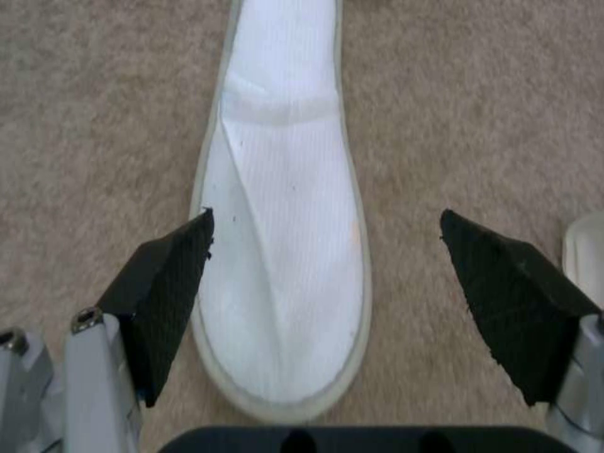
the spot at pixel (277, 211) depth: 177 millimeters.
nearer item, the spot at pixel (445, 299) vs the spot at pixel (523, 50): The spot at pixel (445, 299).
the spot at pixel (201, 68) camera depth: 229 millimeters.
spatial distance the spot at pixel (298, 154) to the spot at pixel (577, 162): 262 millimeters.
